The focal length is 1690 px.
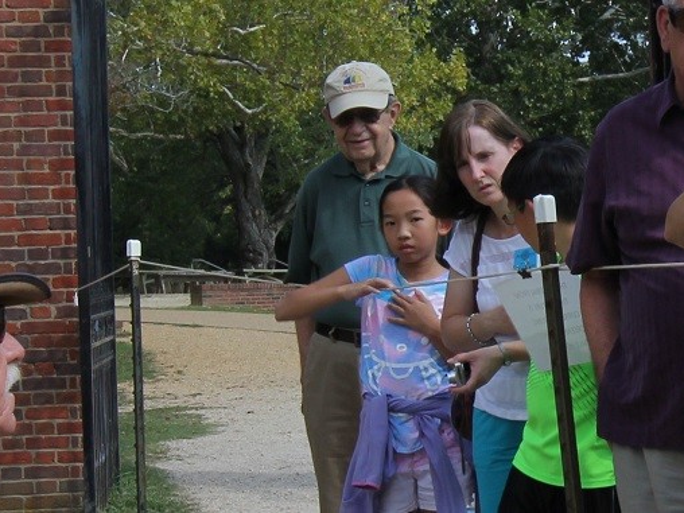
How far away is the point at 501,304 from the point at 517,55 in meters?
29.5

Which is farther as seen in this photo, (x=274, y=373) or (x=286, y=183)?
(x=286, y=183)

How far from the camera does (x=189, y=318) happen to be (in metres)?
27.5

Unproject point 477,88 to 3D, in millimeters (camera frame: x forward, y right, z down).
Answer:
(33240, 2670, -3324)

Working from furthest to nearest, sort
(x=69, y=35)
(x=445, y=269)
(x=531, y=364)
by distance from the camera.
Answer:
(x=69, y=35)
(x=445, y=269)
(x=531, y=364)

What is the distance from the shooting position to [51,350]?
8.45 meters

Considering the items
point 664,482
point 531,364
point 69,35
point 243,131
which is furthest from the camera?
point 243,131

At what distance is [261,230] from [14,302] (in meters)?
39.9

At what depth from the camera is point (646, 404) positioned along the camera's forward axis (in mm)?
3721

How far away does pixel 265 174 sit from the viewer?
45.9 m

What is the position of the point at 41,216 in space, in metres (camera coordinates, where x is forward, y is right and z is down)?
(8.34, -1.46, -0.20)

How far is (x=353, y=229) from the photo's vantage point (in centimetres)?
643

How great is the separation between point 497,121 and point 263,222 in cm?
3796

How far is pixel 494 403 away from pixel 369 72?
1.84 meters

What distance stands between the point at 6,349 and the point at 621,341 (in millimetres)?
1550

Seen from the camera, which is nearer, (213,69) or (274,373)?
(274,373)

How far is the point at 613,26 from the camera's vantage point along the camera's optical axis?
35136mm

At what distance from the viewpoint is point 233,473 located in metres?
10.8

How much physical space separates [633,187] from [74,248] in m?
4.99

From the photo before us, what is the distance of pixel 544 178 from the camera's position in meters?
4.45

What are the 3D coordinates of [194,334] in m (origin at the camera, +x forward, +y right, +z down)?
(23.42, -2.02, 1.07)

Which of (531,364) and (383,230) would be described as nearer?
(531,364)

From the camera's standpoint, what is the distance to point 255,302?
31.9m
